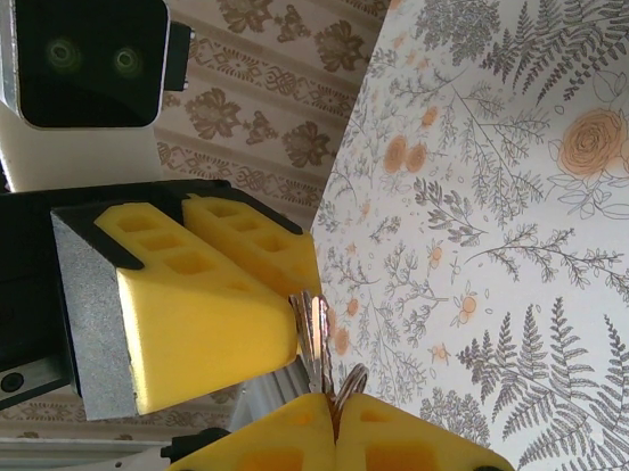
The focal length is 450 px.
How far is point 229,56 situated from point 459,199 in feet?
1.265

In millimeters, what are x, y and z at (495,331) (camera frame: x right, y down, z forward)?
(119, 63, 286)

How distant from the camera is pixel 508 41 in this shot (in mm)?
335

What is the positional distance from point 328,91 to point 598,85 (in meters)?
0.426

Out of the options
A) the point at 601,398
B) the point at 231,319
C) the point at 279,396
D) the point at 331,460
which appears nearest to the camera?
the point at 331,460

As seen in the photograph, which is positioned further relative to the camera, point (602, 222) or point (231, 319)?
point (602, 222)

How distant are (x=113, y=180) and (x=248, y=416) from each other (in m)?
0.609

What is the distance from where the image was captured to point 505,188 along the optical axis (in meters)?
0.307

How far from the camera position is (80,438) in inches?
27.52

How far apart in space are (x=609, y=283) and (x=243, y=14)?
0.524 meters

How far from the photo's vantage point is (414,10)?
1.583 feet

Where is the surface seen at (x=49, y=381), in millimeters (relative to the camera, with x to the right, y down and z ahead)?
(-85, 47, 143)

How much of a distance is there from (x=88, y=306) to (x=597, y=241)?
0.246m

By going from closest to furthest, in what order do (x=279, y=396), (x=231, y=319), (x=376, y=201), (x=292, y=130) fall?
(x=231, y=319), (x=376, y=201), (x=279, y=396), (x=292, y=130)

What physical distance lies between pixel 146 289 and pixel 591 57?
29.2 cm

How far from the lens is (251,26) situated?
58.1cm

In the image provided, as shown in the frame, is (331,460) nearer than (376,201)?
Yes

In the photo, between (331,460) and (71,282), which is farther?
(71,282)

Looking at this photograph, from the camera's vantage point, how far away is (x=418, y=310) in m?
0.364

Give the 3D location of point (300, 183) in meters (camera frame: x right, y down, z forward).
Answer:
(-0.021, -0.077, 0.671)

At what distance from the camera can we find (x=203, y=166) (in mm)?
621

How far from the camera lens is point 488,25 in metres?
0.362

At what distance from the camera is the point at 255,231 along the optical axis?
131 mm
